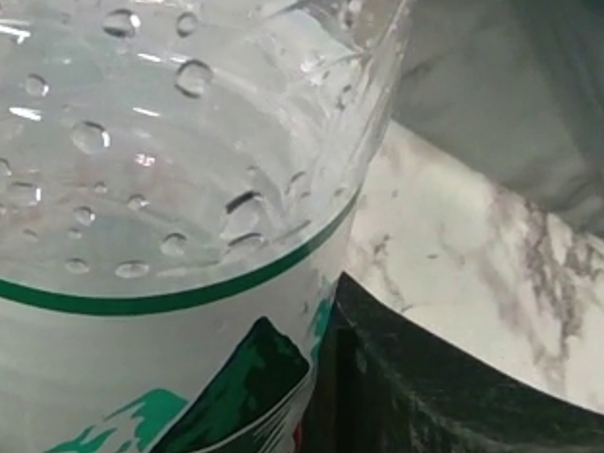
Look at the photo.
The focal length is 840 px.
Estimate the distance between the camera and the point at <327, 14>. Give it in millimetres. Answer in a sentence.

The point at <327, 14> lies at roughly 74 millimetres from the camera.

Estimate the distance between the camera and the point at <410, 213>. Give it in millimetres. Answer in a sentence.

The point at <410, 213> lies at roughly 605 millimetres from the camera.

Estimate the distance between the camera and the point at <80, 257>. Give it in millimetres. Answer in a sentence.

The point at <80, 257> lies at roughly 72 millimetres from the camera.

